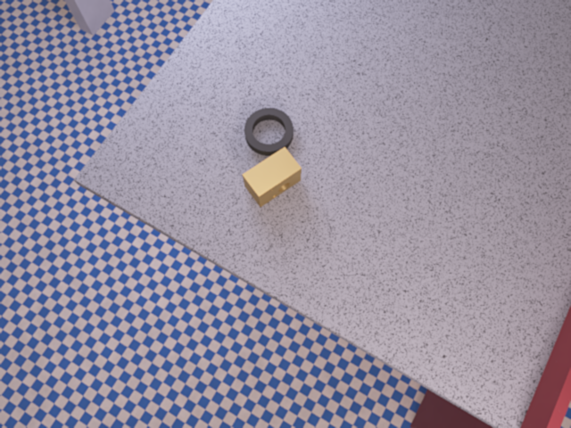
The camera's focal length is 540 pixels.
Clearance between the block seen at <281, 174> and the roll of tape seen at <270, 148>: 2.0 centimetres
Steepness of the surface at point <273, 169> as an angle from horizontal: 0°
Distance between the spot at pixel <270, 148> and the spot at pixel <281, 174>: 9.7 centimetres
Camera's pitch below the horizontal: 70°
